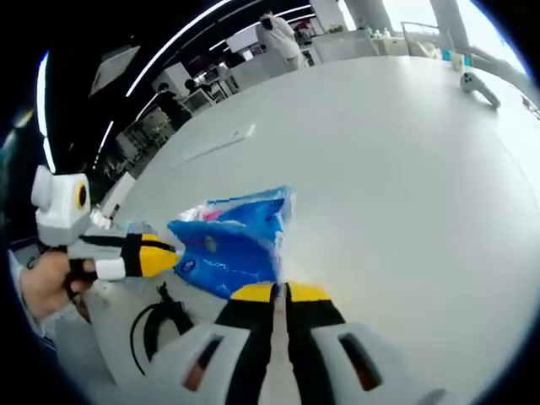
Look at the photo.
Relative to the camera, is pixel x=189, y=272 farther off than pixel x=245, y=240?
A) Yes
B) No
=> A
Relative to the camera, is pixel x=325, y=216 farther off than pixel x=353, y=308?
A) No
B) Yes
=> B
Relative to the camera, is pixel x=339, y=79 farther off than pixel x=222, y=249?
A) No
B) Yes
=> B
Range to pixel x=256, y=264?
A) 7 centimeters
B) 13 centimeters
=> B
